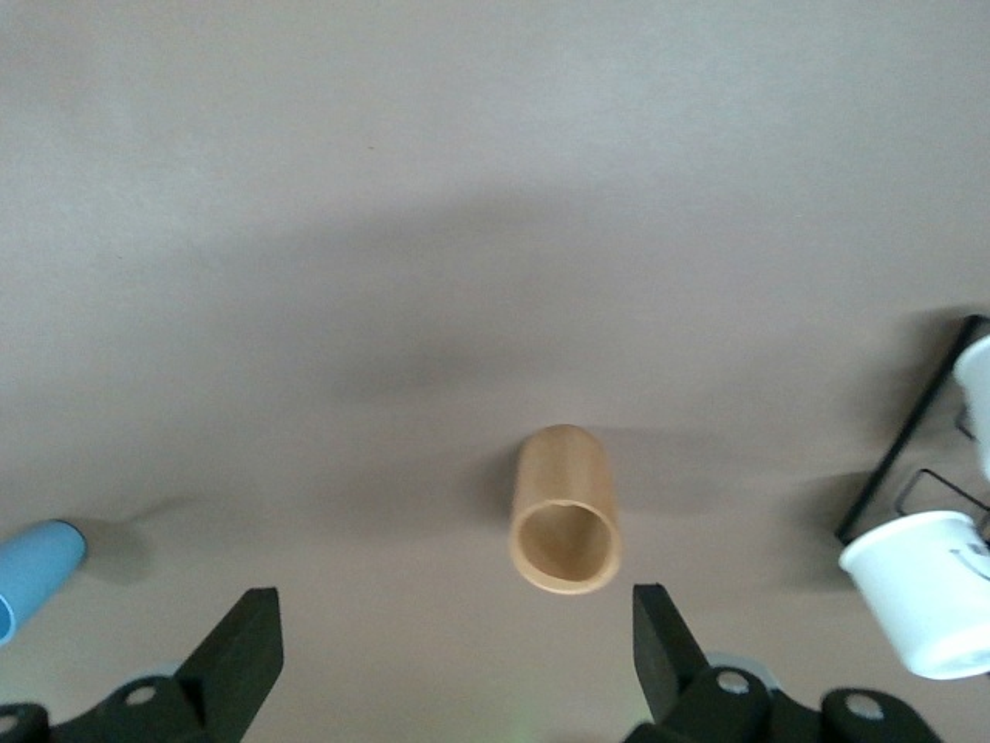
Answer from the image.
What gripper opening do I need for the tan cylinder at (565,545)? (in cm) About 7.5cm
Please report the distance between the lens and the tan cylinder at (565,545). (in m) About 0.492m
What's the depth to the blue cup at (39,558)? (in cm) About 56.7cm
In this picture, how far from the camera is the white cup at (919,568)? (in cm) About 41.3cm
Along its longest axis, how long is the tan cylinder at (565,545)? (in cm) About 14.3cm
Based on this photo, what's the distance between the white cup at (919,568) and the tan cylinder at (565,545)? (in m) About 0.251m
